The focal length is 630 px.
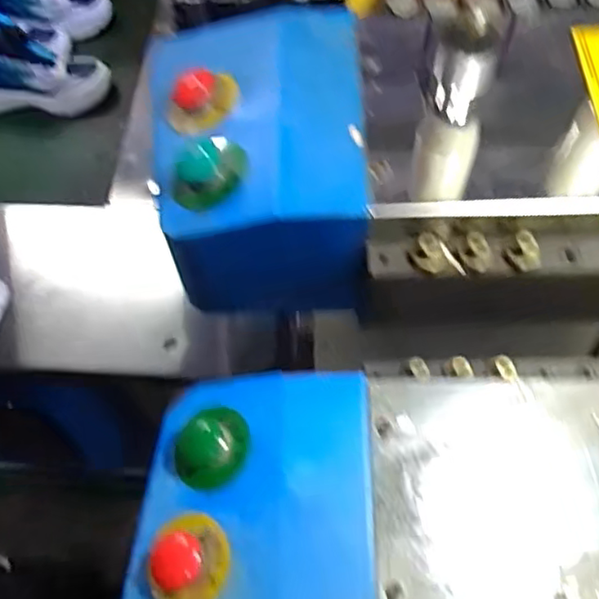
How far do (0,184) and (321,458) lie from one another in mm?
701

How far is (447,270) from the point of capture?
419 mm

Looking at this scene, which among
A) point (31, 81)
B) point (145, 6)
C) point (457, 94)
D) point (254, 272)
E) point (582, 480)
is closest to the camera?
point (582, 480)

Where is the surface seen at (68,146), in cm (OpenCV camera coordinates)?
(-33.4, -22.1, 90.3)

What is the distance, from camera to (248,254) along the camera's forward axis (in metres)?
0.445

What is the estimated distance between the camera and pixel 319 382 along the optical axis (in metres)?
0.438

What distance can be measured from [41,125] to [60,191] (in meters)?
0.156

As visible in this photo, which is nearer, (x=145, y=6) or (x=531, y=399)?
(x=531, y=399)

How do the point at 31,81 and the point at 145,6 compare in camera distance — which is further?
the point at 145,6

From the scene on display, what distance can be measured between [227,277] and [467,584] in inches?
10.30

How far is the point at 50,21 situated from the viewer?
3.239 ft

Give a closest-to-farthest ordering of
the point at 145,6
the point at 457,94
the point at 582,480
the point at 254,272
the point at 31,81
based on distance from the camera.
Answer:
the point at 582,480
the point at 254,272
the point at 457,94
the point at 31,81
the point at 145,6

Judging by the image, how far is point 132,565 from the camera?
416 mm

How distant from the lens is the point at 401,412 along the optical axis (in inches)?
16.82

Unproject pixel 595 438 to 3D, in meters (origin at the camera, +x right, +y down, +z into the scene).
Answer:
(0.193, 0.091, 0.415)

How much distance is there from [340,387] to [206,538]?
13.1 centimetres

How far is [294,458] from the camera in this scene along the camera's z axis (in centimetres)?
41.7

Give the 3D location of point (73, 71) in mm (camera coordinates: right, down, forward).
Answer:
(-334, -336, 920)

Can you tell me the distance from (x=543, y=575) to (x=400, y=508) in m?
0.090

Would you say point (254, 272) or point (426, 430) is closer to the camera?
point (426, 430)

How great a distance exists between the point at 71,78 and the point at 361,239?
26.97 inches

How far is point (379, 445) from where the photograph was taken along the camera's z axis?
418mm

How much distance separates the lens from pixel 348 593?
1.219 ft
